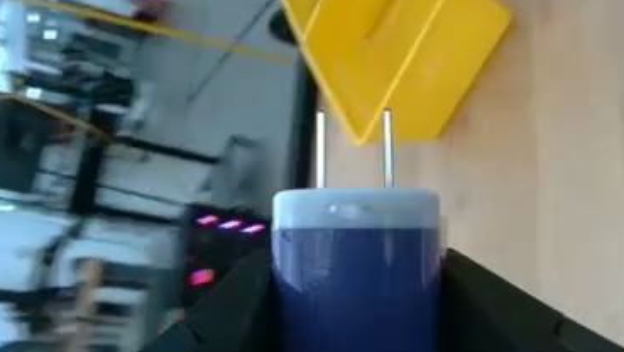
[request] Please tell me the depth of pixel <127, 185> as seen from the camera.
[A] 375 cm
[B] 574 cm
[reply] A
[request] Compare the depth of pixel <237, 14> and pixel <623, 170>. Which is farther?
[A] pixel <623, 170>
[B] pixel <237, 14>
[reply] B
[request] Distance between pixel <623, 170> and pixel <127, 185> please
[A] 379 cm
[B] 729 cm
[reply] A
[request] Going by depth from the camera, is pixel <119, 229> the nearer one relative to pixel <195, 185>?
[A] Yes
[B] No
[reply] A
